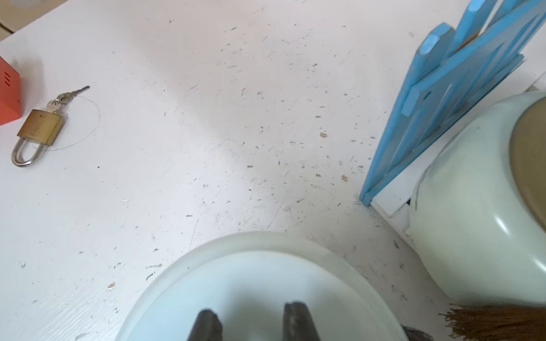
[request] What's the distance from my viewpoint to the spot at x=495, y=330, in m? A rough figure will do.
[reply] 0.19 meters
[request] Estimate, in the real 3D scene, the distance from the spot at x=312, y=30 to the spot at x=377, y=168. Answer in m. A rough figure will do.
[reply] 0.20 meters
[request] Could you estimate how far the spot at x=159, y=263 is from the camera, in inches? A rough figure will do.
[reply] 11 inches
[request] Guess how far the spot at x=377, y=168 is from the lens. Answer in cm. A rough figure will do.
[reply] 24 centimeters
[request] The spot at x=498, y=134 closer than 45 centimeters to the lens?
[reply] Yes
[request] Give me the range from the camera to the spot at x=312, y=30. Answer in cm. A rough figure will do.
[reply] 37 centimeters
